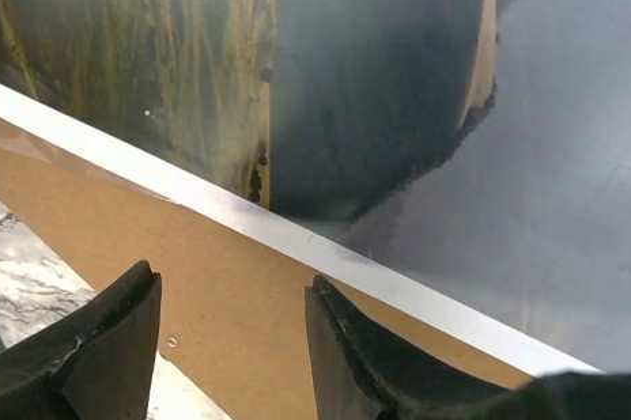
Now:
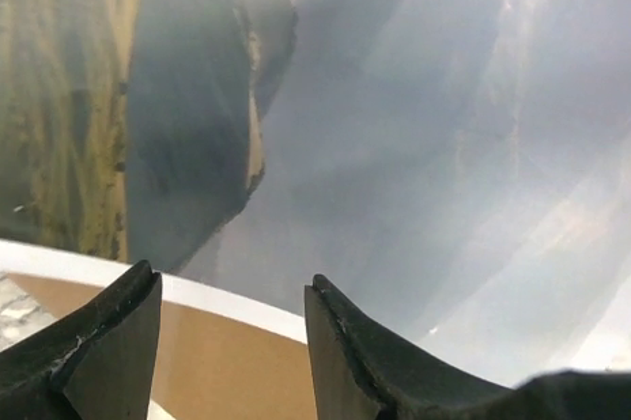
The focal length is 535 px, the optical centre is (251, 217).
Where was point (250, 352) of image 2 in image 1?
[269, 306]
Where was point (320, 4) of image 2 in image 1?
out of view
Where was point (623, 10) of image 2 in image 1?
out of view
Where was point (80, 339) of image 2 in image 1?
on the gripper
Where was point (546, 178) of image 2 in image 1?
out of view
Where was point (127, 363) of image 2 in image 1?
on the gripper
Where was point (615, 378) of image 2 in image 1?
on the gripper
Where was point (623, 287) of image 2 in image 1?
out of view
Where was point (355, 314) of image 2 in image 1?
on the gripper
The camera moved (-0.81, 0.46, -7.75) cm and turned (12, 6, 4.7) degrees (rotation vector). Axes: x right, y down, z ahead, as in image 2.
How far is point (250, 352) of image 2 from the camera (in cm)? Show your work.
Same point in image 1: (269, 306)
Lens distortion: small
With the camera's turn undone = (269, 306) rotated by (-12, -6, -4.7) degrees = (225, 428)
Shift in y = 428 - 352 = 76 px
Pixels from centre = 428 - 217 = 211 px
Depth = (focal length * move down - pixels from centre * move ahead) / shift = (535 * 0.46 - 211 * (-7.75)) / 76 = (246.1 - (-1635.25)) / 76 = 1881.35 / 76 = 24.8 cm
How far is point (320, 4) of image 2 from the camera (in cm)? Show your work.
Same point in image 1: out of view, so can't triangulate
Depth: about 19.2 cm
